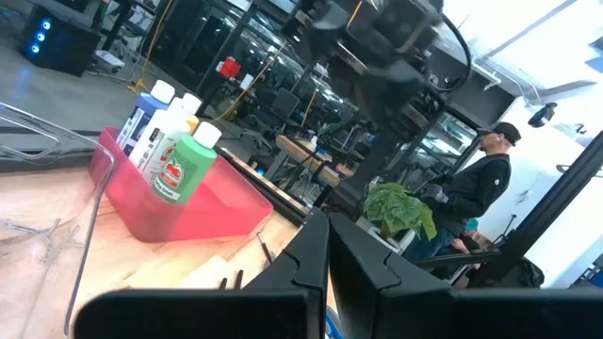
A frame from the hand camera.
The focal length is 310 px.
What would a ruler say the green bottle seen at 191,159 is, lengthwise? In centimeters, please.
I make the green bottle seen at 191,159 about 10.9 centimeters.

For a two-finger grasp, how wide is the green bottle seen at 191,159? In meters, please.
About 0.047 meters.

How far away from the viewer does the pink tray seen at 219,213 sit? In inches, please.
17.7 inches or so.

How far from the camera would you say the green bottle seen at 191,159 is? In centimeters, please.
Close to 36.7 centimeters.

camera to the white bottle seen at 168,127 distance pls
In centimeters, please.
Somewhere near 39.1 centimeters.

